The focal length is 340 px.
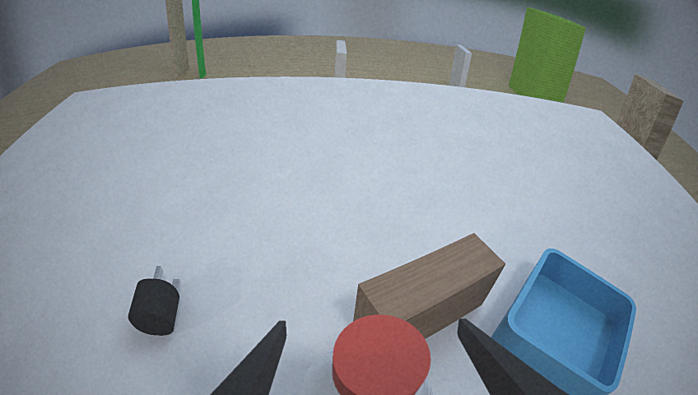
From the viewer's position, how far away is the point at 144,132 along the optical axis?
1.627ft

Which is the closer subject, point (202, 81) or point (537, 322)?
point (537, 322)

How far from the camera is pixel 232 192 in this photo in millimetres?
390

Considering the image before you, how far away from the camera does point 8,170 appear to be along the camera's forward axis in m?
0.397

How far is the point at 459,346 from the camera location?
253mm

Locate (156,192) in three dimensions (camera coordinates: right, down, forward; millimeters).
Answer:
(-239, -6, 380)

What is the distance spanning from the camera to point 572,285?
0.287 m

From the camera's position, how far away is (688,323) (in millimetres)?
246

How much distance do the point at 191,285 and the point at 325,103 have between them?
41.5 centimetres

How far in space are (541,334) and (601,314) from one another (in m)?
0.086

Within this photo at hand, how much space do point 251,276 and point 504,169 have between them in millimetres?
379

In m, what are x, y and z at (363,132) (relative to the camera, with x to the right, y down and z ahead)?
(0.022, -0.099, 0.519)

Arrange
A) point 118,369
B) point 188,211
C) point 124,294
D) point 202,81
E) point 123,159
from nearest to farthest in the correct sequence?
point 118,369, point 124,294, point 188,211, point 123,159, point 202,81

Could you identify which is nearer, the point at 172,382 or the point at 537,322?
the point at 172,382

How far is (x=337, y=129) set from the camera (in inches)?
20.56

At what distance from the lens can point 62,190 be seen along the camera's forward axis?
36.9 centimetres

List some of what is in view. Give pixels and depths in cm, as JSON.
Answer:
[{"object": "block", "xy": [433, 286], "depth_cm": 23.0}, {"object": "charger", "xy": [155, 304], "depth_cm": 22.5}, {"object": "tray", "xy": [570, 326], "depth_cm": 26.0}]

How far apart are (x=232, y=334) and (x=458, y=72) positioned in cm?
268.8
